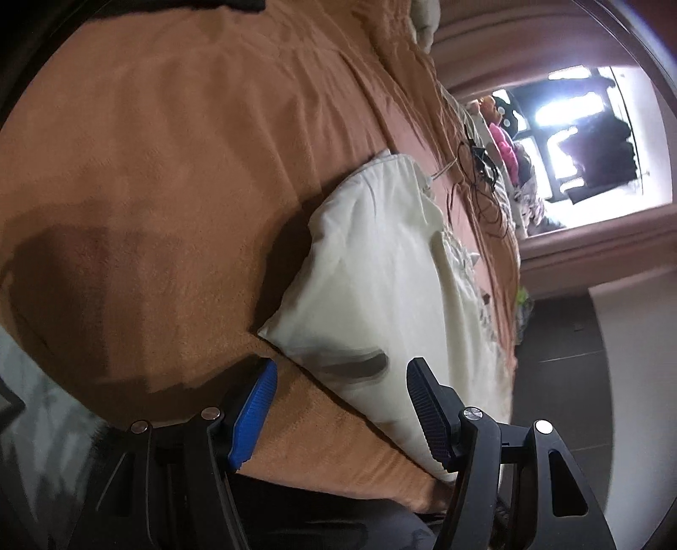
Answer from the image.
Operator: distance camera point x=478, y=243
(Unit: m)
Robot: About 0.698 meters
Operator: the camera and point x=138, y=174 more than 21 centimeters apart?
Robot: No
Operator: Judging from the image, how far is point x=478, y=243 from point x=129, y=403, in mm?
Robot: About 826 millimeters
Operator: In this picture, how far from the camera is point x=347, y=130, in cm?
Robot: About 23.2 centimeters
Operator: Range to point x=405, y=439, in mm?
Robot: About 180 millimeters
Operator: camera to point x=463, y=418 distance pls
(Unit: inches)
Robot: About 2.8 inches
